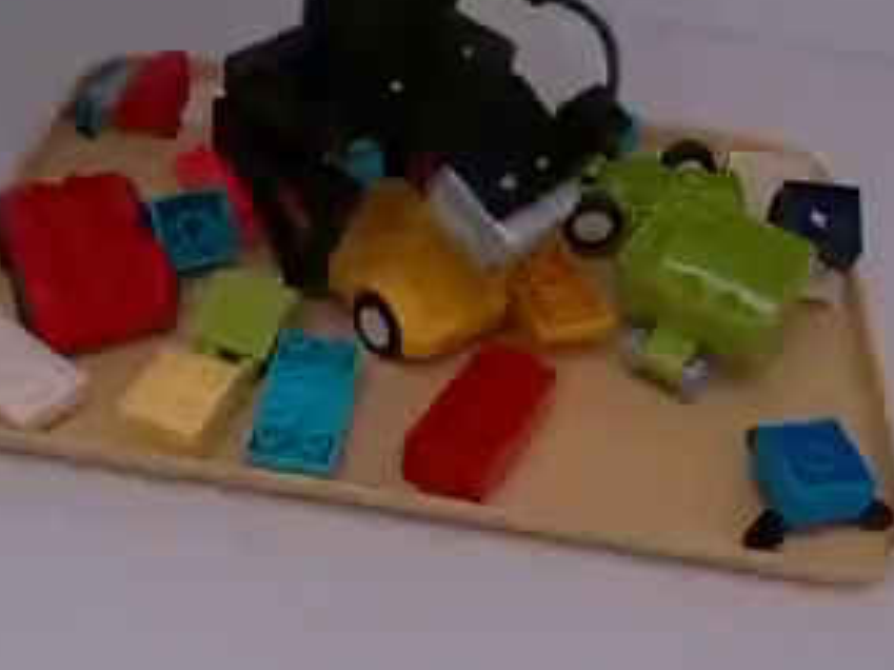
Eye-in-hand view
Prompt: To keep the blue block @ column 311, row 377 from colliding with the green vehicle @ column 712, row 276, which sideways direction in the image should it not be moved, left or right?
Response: right

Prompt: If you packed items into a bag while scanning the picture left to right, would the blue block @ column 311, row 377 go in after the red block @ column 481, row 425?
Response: no

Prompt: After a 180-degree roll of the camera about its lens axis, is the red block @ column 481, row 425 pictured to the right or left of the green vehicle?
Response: right

